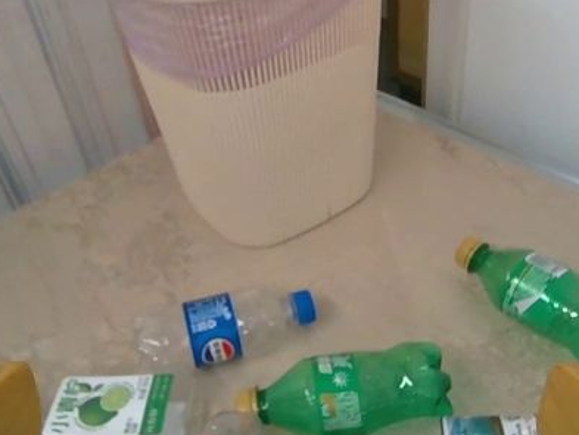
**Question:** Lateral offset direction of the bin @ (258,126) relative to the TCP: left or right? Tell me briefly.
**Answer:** Left, I think.

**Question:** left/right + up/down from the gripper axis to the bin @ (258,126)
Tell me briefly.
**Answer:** Go 2.9 cm to the left and 12.0 cm down.

